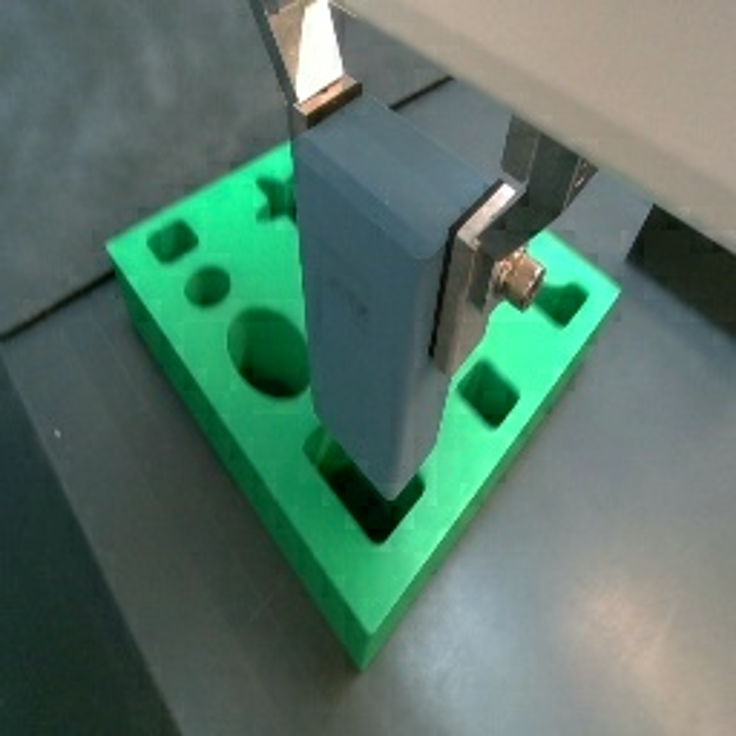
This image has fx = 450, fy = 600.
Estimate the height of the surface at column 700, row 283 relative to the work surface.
Its height is 0.6 inches.
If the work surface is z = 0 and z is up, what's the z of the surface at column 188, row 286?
It's 1.8 inches up.
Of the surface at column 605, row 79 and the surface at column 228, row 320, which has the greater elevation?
The surface at column 605, row 79 is higher.
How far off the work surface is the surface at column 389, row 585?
It's 1.9 inches up.
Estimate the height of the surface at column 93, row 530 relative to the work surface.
It's 0.0 inches up.
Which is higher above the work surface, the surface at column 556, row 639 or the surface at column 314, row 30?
It's the surface at column 314, row 30.
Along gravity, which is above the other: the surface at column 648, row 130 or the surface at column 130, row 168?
The surface at column 648, row 130 is higher.
